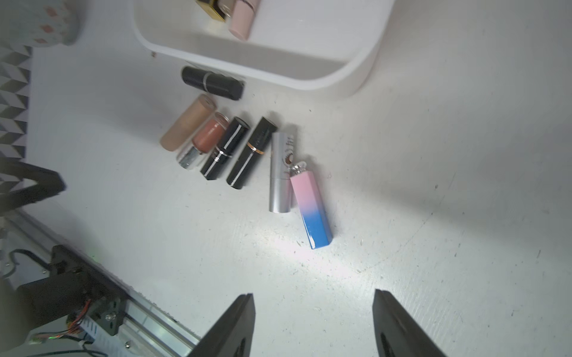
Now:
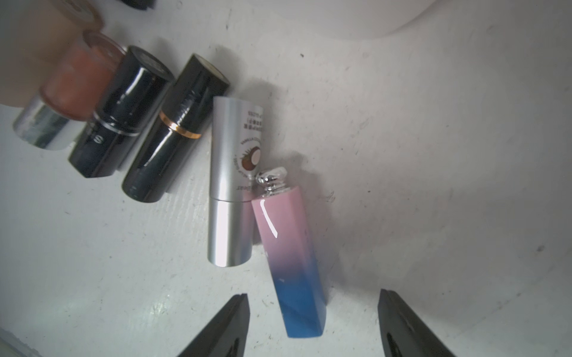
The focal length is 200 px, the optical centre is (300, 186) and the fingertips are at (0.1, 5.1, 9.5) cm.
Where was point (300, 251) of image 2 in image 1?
[314, 200]
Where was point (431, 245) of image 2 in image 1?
[382, 194]
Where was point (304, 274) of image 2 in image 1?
[317, 211]
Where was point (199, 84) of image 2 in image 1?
[265, 128]
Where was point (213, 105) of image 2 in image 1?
[272, 136]
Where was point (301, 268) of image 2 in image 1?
[315, 209]
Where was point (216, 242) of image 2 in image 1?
[274, 200]
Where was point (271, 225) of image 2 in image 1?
[299, 188]
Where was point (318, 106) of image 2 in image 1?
[319, 132]
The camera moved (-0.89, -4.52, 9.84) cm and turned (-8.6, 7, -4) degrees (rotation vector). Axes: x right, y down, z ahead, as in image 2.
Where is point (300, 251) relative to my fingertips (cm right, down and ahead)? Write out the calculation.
Same point in image 1: (314, 200)
Lens distortion: small
With the camera's turn undone = (314, 200) rotated by (8.6, -7, 4) degrees = (290, 170)
Shift in y = 170 - 251 = -81 px
Pixels from centre = 170 - 186 = -16 px
Depth = (focal length × move down - pixels from centre × move ahead) / shift = (200 × (-4.52) - (-16) × 9.84) / (-81) = (-904 - (-157.44)) / (-81) = -746.56 / (-81) = 9.2 cm
Right of the camera ≈ 0.0 cm
Down from the camera ≈ 2.8 cm
From the fingertips = (right, down, depth) - fingertips = (0.0, 2.8, 9.2) - (0.1, 5.1, 9.5) = (-0.1, -2.3, -0.3) cm
Between the fingers? no
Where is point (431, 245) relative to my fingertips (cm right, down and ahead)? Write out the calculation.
Same point in image 1: (382, 194)
Lens distortion: small
With the camera's turn undone = (382, 194) rotated by (8.6, -7, 4) degrees = (355, 169)
Shift in x = 355 - 431 = -76 px
Pixels from centre = 355 - 300 = 55 px
Depth = (focal length × move right - pixels from centre × move ahead) / shift = (200 × (-0.89) - 55 × 9.84) / (-76) = (-178 - 541.2) / (-76) = -719.2 / (-76) = 9.5 cm
Right of the camera ≈ 6.2 cm
Down from the camera ≈ 2.6 cm
From the fingertips = (right, down, depth) - fingertips = (6.2, 2.6, 9.5) - (0.1, 5.1, 9.5) = (6.1, -2.5, 0.0) cm
Between the fingers? no
